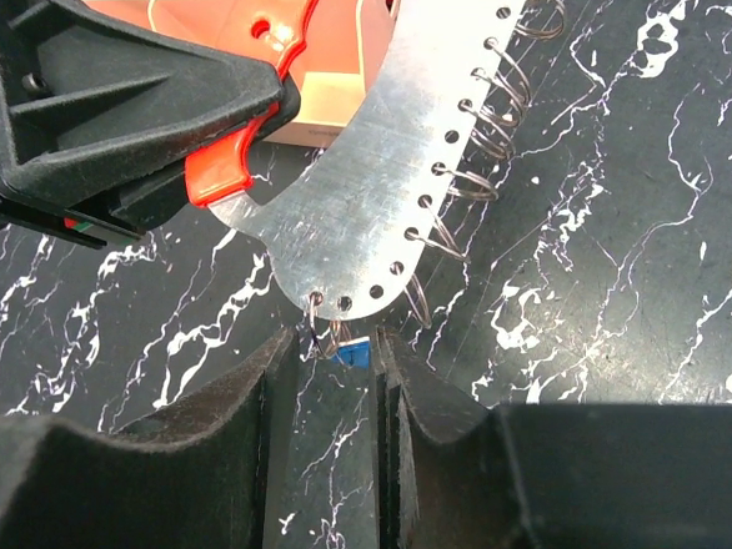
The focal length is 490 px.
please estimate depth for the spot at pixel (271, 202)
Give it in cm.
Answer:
14.5 cm
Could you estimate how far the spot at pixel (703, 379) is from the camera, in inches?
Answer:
10.5 in
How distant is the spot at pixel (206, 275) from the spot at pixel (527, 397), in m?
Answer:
0.254 m
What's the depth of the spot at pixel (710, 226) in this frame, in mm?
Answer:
280 mm
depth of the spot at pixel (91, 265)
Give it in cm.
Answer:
43.4 cm
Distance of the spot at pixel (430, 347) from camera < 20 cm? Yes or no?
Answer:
No
